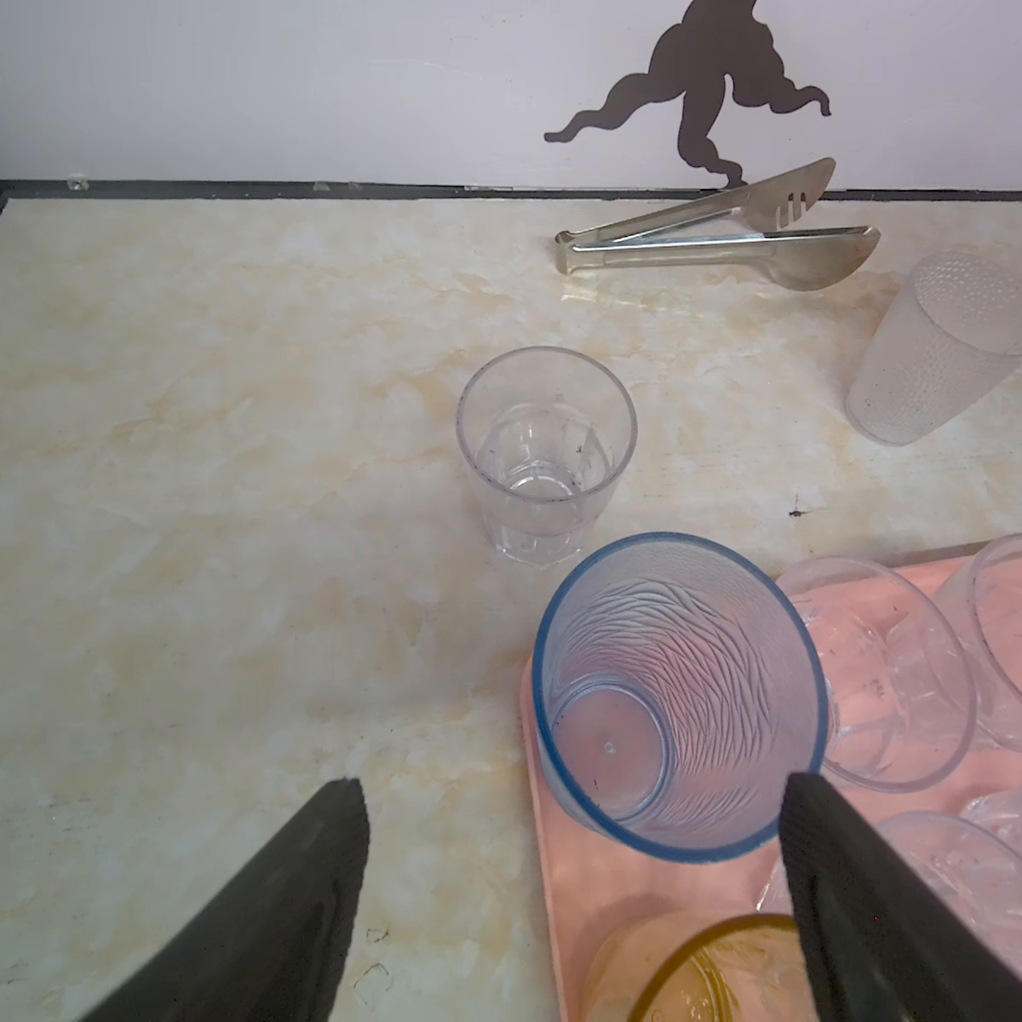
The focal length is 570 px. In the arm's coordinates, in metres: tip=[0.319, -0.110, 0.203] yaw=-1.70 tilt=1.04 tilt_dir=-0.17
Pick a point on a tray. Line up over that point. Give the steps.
Tray: at (607, 885)
Spot straight below the gripper: (535, 854)
Offset right in the image: about 0.032 m
Offset up in the image: about -0.011 m
Image right, in the arm's axes = (cos(yaw), sin(yaw)) = (cos(-1.70), sin(-1.70)) = (-0.129, -0.992)
Image up, in the arm's axes = (-sin(yaw), cos(yaw)) = (0.992, -0.129)
Move = offset right * image right + offset up * image up = 0.032 * (-0.129, -0.992) + (-0.011) * (0.992, -0.129) = (-0.015, -0.030) m
Goal = tip + move = (0.319, -0.110) + (-0.015, -0.030) = (0.304, -0.140) m
Length of the move = sqrt((-0.015)^2 + (-0.030)^2) = 0.034 m
Lined up before moving (within 0.02 m)? 0.034 >= 0.02, so no
